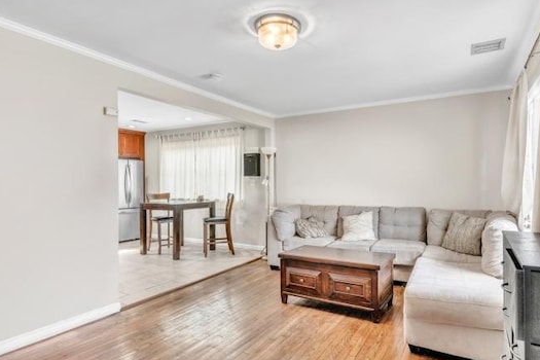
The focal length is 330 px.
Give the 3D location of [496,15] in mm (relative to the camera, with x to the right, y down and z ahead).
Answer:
(1663, -1204, 2302)

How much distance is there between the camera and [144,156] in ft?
25.1

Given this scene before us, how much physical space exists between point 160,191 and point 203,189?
4.07 feet

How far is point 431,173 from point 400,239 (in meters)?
1.04

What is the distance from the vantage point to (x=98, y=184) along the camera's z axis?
3137 mm

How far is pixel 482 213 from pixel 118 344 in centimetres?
414

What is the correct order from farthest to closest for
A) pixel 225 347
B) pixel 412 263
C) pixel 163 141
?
pixel 163 141
pixel 412 263
pixel 225 347

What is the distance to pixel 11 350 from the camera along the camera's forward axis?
8.34 feet

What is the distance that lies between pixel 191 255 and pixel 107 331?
2.74 meters

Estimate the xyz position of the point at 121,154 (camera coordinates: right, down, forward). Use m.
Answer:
(-3.14, -0.53, 7.21)

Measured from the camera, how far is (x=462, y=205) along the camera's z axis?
4222 millimetres

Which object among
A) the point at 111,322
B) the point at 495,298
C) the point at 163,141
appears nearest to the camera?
the point at 495,298

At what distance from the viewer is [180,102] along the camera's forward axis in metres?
3.99

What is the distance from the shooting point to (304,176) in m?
5.54

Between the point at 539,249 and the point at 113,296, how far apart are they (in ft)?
11.0

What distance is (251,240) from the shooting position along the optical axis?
609 cm

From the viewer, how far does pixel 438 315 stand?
2148mm

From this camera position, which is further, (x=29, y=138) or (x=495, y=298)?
(x=29, y=138)

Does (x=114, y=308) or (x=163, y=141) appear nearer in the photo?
(x=114, y=308)

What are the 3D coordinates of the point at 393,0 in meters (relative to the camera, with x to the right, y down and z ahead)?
(0.82, -1.19, 2.14)

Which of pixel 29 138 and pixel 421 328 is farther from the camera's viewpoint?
pixel 29 138

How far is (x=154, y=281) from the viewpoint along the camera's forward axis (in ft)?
13.6

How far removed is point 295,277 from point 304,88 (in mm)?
2360
